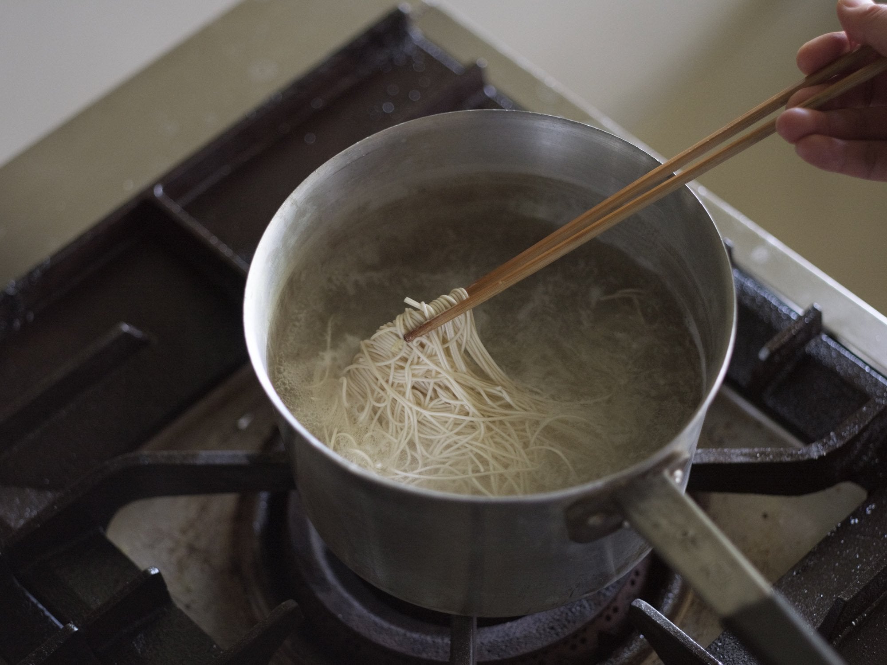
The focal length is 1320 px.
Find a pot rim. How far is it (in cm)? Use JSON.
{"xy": [424, 492], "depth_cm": 44.9}
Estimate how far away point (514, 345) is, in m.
0.598
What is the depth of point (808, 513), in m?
0.603
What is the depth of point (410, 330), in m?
0.574
